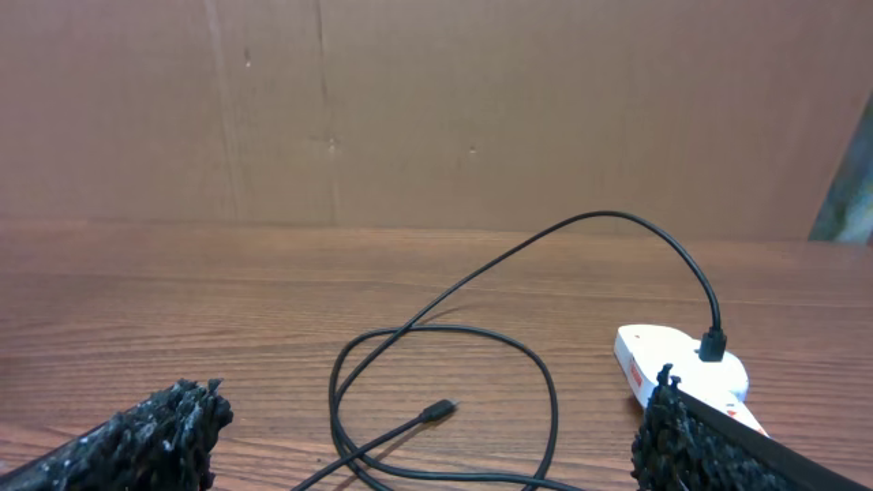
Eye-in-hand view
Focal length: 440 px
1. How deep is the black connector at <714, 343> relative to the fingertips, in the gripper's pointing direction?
In the gripper's forward direction, the gap from the tips to the black connector at <714, 343> measures 16.5 cm.
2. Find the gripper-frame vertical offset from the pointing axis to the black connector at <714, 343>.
In the gripper's own frame, the vertical correction needed to align with the black connector at <714, 343> is 10.8 cm down.
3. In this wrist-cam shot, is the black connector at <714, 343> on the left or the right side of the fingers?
Horizontally, the black connector at <714, 343> is offset from the gripper to the right.
